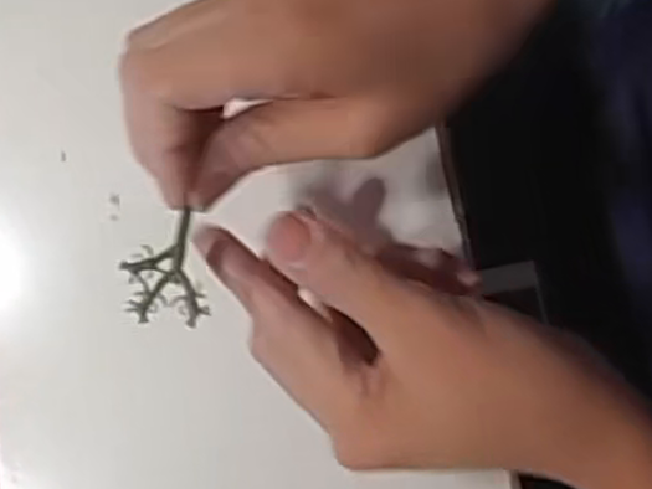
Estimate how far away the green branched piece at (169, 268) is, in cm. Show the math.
Endpoints: (189, 209), (189, 327)
Real span ~ 3.6 cm
Apparent span = 327 - 209 = 118 px
Focal length ~ 940 px
Distance = focal length * real span / apparent span = 940 * 3.6 / 118 = 28.7 cm
